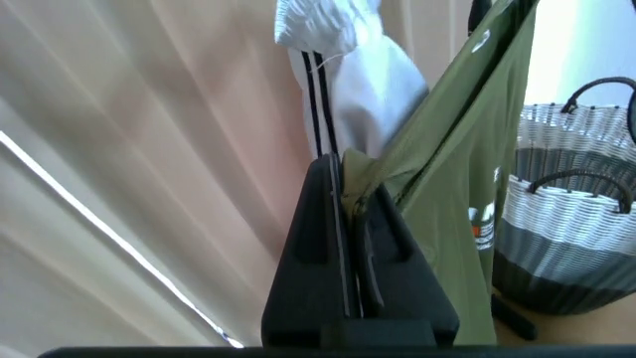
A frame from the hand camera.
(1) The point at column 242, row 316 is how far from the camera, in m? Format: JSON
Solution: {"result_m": 0.758}
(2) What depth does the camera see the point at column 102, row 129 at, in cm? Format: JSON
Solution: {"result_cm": 41.9}
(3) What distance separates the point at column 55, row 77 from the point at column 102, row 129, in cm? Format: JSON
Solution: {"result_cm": 7.7}
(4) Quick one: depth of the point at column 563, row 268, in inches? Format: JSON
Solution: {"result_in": 28.2}
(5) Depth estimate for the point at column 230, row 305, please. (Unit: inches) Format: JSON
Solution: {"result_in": 28.1}
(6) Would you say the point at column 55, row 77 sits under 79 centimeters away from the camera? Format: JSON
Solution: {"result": true}
